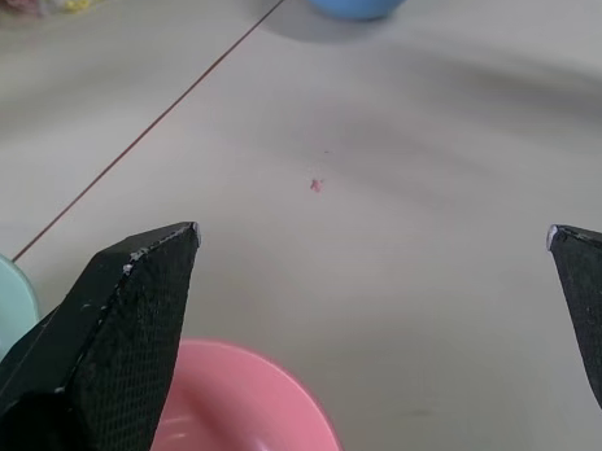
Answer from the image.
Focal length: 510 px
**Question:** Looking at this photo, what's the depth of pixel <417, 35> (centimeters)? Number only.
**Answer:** 43.9

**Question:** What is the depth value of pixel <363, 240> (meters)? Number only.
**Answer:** 0.303

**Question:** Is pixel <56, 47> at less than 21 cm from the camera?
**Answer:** Nope.

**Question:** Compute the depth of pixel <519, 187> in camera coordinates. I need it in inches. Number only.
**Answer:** 13.1

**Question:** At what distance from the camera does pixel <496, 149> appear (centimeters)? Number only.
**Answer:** 35.4

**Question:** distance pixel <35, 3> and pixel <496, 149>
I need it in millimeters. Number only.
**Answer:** 380

